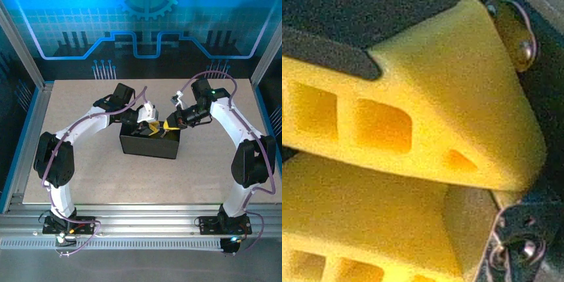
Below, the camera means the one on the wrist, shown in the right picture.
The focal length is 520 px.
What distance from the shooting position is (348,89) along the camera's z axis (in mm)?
91

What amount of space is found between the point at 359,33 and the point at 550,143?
0.046 m

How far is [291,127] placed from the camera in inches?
3.88

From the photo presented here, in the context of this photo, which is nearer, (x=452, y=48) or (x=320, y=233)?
(x=452, y=48)

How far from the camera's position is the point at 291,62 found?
0.090 m

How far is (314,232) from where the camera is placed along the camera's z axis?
119mm

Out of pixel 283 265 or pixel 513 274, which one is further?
pixel 283 265

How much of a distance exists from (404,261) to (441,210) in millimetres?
18

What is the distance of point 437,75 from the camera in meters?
0.090

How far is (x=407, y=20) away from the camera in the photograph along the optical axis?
0.095 meters

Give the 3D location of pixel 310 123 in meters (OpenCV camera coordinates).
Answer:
(-0.020, -0.003, 0.099)

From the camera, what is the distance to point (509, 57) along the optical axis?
0.366ft

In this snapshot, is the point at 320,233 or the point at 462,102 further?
the point at 320,233

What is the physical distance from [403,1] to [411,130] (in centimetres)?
2.4

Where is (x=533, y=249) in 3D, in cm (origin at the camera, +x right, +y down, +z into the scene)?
(2.2, 2.2, 10.2)

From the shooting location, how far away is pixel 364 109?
95 mm

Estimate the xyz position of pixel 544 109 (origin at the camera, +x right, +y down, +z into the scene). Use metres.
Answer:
(0.026, -0.007, 0.108)

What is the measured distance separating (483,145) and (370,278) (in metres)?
0.052

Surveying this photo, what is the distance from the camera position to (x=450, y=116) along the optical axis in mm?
90

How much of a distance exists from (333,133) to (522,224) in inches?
1.56
